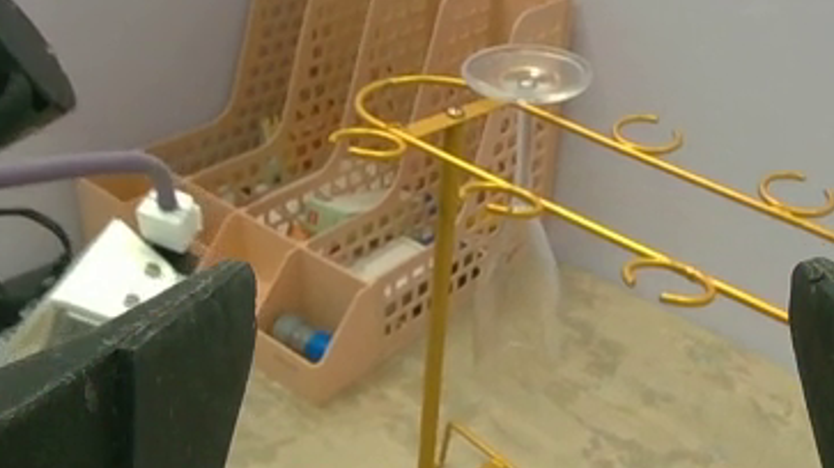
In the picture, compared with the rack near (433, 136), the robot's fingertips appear lower.
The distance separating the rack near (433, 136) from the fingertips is 30.3 cm.
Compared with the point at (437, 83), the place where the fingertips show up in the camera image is lower.
